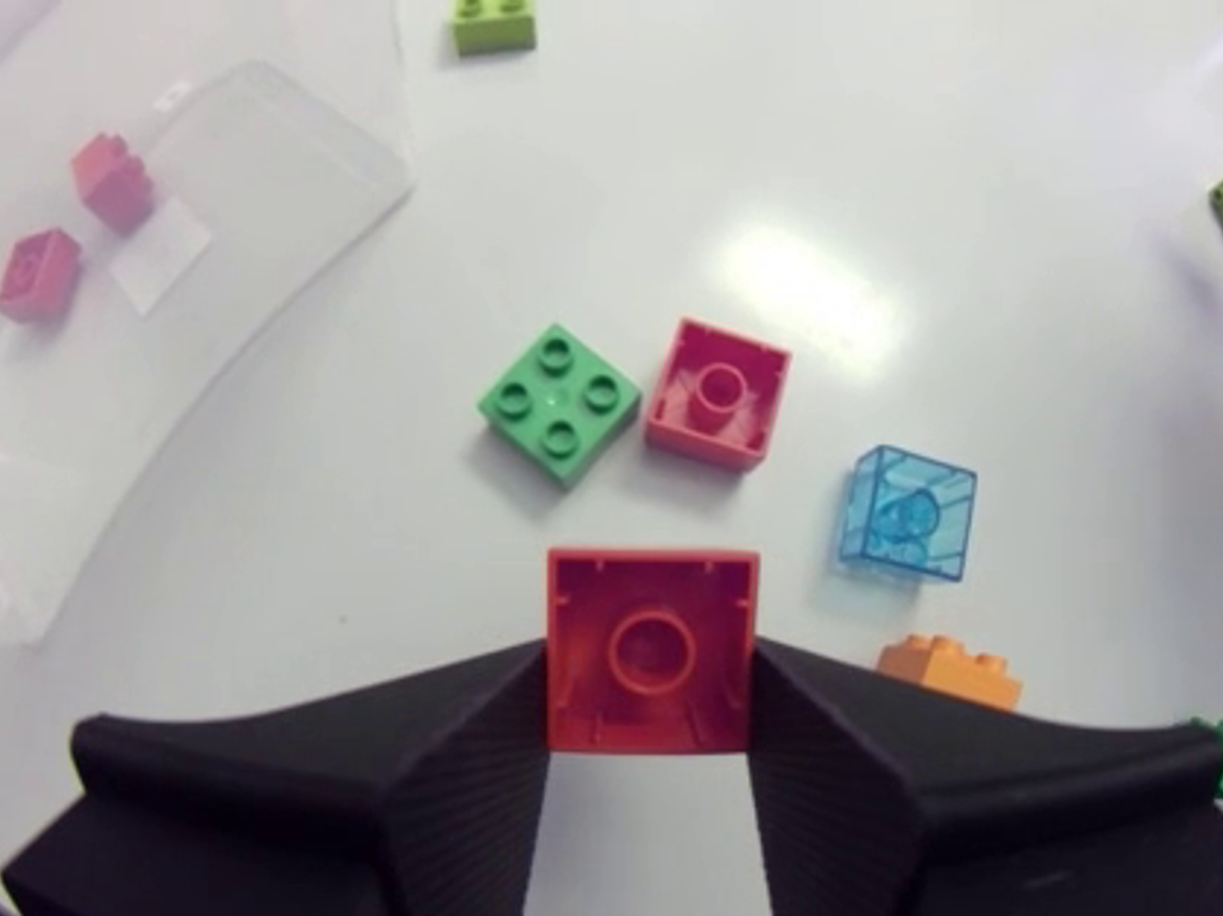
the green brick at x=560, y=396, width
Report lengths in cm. The green brick at x=560, y=396: about 3 centimeters.
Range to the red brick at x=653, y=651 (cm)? 11 centimeters.
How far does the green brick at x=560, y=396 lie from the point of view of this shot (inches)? Roughly 7 inches from the viewpoint.
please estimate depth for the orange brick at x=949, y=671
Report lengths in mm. 151 millimeters.
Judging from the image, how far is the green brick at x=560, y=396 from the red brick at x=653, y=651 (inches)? The distance is about 3 inches.
